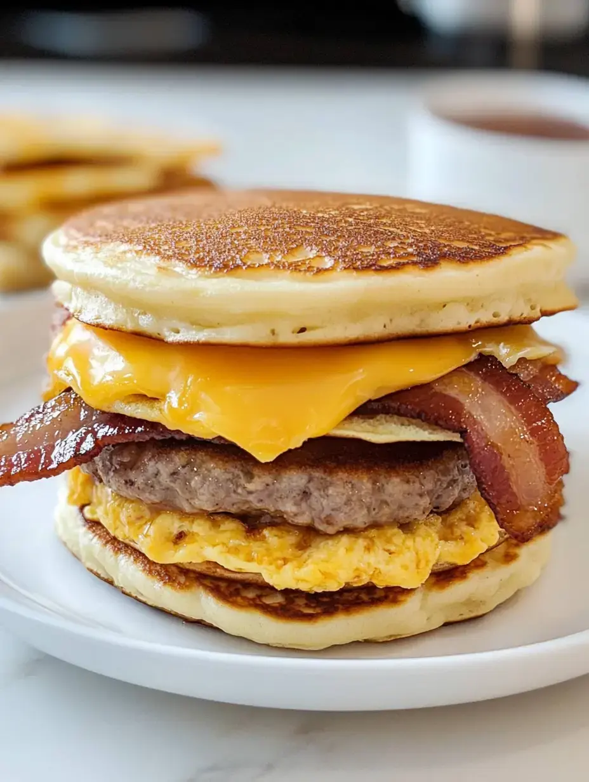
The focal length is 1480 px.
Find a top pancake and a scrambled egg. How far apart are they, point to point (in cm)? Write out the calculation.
Top pancake: at (303, 268), depth ≈ 29.4 cm
Scrambled egg: at (293, 543), depth ≈ 31.0 cm
Difference across the image ≈ 5.6 cm
Depth difference = 31.0 - 29.4 = 1.6 cm
Total distance = √(difference across the image² + depth difference²) = √(5.6² + 1.6²) = 5.8 cm
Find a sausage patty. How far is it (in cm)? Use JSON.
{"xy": [292, 481], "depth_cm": 30.4}
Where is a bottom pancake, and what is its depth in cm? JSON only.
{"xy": [306, 607], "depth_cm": 30.6}
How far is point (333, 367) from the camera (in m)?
0.299
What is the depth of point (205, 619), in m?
0.308
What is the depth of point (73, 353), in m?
0.321
